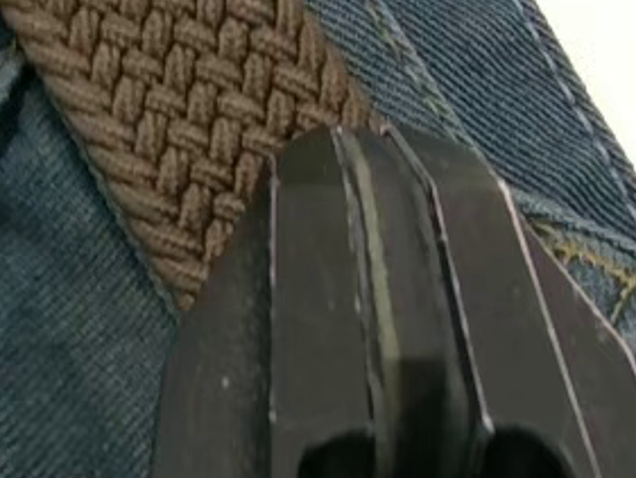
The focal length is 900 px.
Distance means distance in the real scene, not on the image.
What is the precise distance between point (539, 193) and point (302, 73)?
0.030m

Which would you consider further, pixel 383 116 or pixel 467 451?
pixel 383 116

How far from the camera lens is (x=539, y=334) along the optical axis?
0.063m

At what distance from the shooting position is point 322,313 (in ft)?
0.207

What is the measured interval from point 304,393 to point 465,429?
1.1 cm

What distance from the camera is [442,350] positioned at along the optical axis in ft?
0.209

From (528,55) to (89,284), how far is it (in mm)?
57

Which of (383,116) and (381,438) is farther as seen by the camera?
(383,116)

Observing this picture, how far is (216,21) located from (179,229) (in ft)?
0.073

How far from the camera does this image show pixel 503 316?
0.209 ft

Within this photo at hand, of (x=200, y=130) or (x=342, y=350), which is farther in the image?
(x=200, y=130)

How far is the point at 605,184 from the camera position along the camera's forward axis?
0.338 ft

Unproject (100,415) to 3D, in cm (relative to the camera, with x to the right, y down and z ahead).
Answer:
(-2.1, 1.7, 8.9)

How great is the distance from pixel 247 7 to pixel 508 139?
0.109 feet

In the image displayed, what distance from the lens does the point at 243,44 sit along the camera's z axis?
9.3 cm

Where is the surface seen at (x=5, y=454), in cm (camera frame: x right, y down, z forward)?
(-2.9, 2.0, 8.5)

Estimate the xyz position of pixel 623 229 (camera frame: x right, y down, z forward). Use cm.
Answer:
(3.4, -0.1, 10.0)

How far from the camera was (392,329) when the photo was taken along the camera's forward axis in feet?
0.209

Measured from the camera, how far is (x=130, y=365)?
0.091 metres

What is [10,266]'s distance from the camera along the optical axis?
0.300ft
